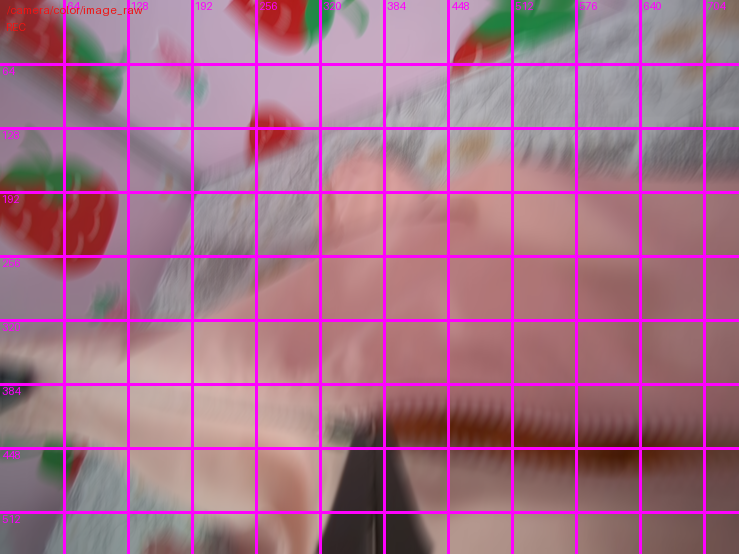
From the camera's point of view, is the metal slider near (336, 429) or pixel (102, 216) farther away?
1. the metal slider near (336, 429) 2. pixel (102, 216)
2
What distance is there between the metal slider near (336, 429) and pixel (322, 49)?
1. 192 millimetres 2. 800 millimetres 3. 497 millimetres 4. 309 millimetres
3
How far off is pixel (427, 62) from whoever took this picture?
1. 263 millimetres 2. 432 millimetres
2
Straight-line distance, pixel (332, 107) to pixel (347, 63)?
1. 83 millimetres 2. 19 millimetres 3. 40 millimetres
1
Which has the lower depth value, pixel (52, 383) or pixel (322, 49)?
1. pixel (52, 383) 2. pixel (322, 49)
1
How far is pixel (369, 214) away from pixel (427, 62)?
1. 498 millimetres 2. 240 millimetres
2
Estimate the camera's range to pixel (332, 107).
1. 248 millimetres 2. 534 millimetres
2
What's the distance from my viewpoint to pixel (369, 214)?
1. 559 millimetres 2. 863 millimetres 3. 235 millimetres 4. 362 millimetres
4
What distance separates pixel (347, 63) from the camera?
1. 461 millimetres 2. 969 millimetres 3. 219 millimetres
1
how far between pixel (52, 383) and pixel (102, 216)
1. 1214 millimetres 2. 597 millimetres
2
